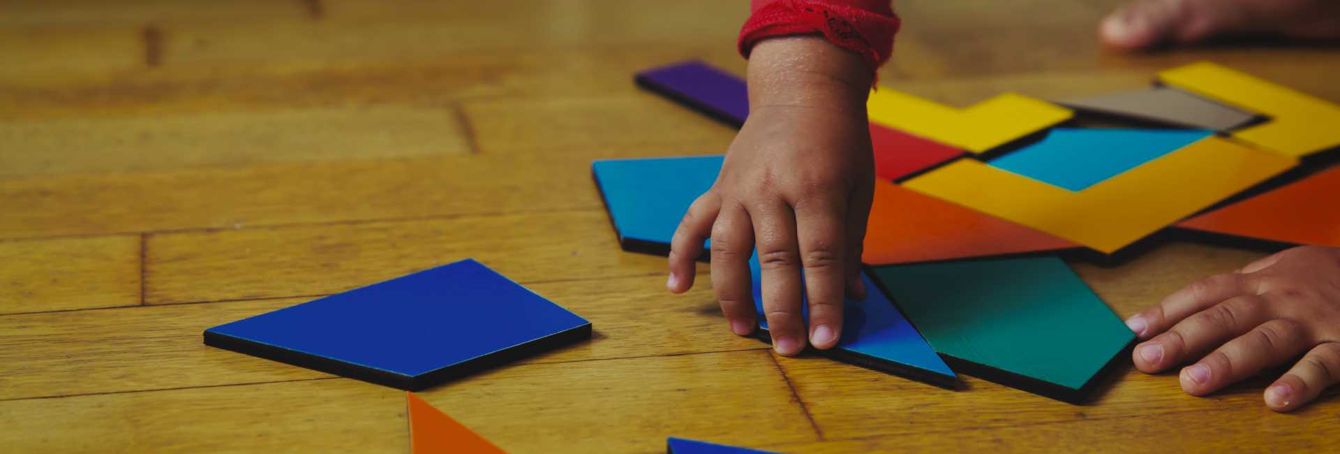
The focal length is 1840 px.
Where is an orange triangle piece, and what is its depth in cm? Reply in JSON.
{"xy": [941, 230], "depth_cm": 75.1}
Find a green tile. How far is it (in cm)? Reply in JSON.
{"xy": [1012, 322], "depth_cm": 68.4}
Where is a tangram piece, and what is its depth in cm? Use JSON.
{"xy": [1112, 195], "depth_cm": 79.0}
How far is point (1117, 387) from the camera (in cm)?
65.9
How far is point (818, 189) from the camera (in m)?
0.64
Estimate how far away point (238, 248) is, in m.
0.74
